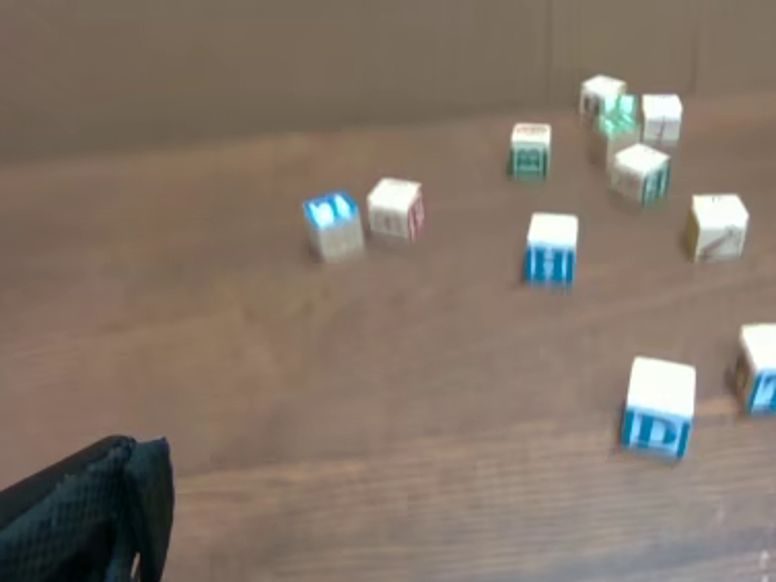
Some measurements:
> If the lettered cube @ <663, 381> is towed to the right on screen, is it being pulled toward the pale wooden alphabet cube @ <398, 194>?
No
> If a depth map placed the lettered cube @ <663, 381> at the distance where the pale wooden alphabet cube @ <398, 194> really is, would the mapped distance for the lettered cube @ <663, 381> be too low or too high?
Too high
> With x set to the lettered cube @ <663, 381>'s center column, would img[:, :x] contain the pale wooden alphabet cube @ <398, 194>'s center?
Yes
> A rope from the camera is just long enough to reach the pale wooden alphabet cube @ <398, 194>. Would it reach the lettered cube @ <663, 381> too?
Yes
